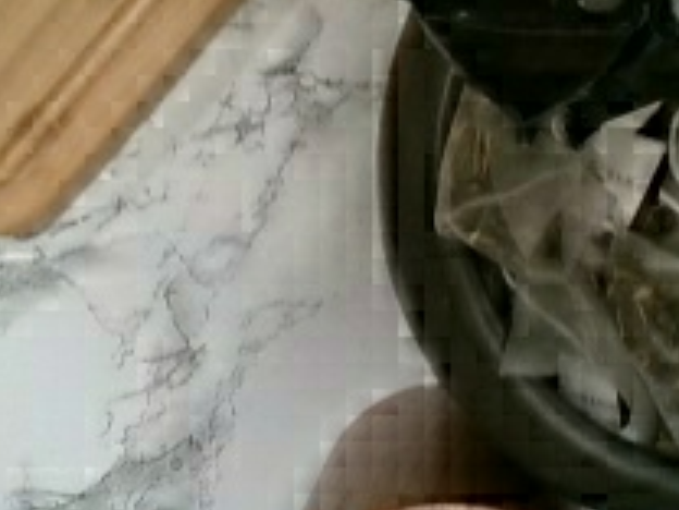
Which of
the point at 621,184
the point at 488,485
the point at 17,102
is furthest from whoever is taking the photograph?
the point at 17,102

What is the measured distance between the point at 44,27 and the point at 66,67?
15mm

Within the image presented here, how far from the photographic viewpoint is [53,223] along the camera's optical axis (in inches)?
14.15

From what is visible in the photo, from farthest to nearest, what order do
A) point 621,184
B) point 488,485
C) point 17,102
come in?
point 17,102 > point 488,485 > point 621,184

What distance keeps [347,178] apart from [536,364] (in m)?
0.16

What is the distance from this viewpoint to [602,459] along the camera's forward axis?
0.675ft

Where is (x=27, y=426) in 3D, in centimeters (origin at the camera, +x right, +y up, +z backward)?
(-11.2, -6.2, -36.4)

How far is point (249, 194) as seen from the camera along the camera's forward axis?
0.35 m

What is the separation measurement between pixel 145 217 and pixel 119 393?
64mm

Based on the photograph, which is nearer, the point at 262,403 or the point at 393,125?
the point at 393,125

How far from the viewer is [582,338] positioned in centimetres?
20.6

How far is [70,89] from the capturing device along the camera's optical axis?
0.34 meters

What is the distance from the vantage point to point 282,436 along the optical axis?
0.36m

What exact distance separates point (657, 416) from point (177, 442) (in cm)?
20.1

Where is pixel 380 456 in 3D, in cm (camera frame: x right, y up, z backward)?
(1.1, -5.7, -28.1)

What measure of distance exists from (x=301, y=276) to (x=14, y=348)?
0.349 ft

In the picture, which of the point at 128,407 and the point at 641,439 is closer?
the point at 641,439

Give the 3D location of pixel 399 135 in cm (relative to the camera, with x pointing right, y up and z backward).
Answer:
(1.3, 2.5, -21.3)

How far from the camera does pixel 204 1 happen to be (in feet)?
1.10

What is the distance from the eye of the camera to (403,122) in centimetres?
21.2

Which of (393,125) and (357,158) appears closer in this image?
(393,125)

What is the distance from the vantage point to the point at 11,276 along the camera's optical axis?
0.36m
